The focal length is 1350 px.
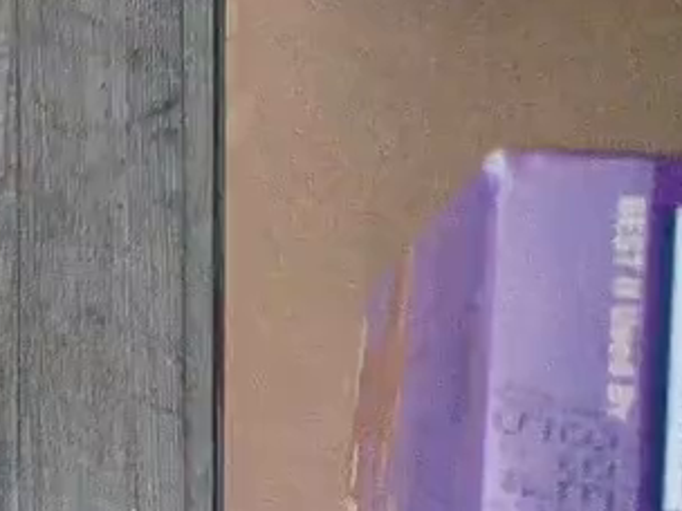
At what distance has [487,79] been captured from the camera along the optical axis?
317mm

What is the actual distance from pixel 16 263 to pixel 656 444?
0.294m

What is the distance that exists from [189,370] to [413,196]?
0.098 m

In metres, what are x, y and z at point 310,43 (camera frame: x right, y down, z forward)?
(-0.007, -0.049, 0.317)

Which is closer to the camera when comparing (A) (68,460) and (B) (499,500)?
(B) (499,500)

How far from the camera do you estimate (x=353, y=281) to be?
313 millimetres

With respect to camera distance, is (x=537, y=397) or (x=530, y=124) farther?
(x=530, y=124)

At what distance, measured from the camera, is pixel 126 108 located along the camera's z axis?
1.257 ft

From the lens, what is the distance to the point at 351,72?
31.7cm

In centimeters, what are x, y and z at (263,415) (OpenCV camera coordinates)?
(-1.8, 3.7, 31.0)

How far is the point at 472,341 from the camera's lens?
121 mm

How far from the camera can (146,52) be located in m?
0.385

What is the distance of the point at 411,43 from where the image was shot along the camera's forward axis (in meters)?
0.317

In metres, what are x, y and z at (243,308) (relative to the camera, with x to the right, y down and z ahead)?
(-0.023, 0.012, 0.312)

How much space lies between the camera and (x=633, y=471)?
0.109 m

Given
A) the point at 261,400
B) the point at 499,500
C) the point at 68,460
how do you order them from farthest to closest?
the point at 68,460 > the point at 261,400 > the point at 499,500

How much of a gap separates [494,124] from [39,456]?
15.9cm

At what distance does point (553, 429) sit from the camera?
0.110 m

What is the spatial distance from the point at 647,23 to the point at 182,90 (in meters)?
0.132

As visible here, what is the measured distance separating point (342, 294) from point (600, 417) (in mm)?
204

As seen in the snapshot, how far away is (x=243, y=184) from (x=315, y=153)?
18 millimetres

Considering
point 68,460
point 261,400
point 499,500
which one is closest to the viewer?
point 499,500
